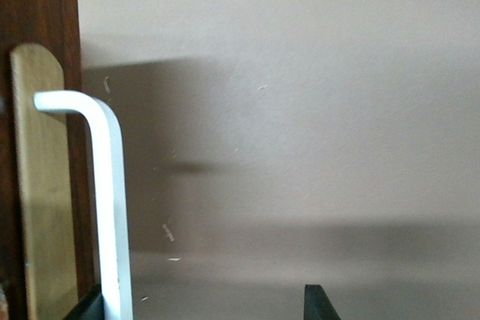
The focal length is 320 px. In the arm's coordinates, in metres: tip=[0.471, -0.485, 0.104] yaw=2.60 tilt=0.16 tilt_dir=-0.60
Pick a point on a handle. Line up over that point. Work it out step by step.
Handle: at (115, 216)
Going straight down, the gripper lands at: (239, 233)
Error right in the image ≈ -0.029 m
Error up in the image ≈ 0.047 m
Image right, in the arm's axes = (cos(yaw), sin(yaw)) = (cos(2.60), sin(2.60)) = (-0.857, 0.516)
Image up, in the arm's axes = (-sin(yaw), cos(yaw)) = (-0.516, -0.857)
Move = error right * image right + error up * image up = -0.029 * (-0.857, 0.516) + 0.047 * (-0.516, -0.857) = (0.001, -0.055) m
Target = tip + move = (0.471, -0.485) + (0.001, -0.055) = (0.472, -0.540) m
Distance to move = sqrt(0.001^2 + (-0.055)^2) = 0.055 m
Lined up already (within 0.02 m)? 0.055 >= 0.02, so no
